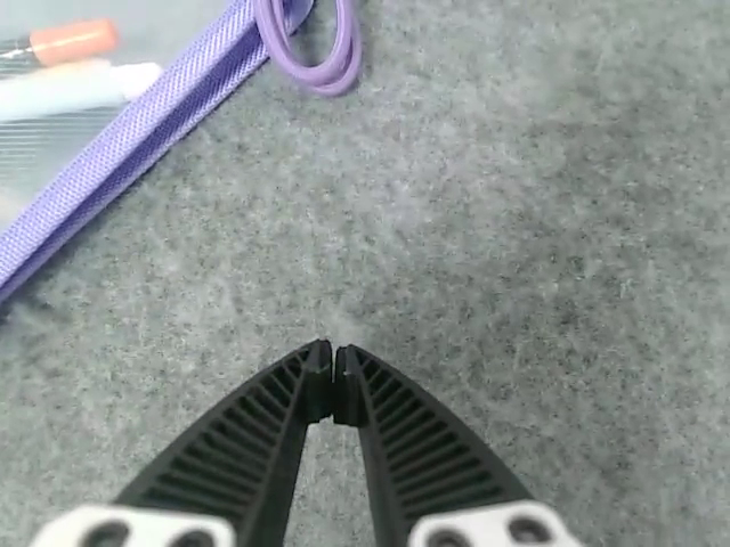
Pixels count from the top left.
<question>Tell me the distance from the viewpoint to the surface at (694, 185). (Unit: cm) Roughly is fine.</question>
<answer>approximately 17 cm</answer>
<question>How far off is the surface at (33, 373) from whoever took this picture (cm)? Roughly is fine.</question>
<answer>approximately 16 cm</answer>
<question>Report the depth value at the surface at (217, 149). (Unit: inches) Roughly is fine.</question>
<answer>approximately 7 in</answer>
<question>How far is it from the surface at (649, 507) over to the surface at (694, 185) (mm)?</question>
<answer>approximately 102 mm</answer>
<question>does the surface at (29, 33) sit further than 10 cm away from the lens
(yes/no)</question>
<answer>yes</answer>
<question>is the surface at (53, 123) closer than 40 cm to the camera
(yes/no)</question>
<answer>yes</answer>
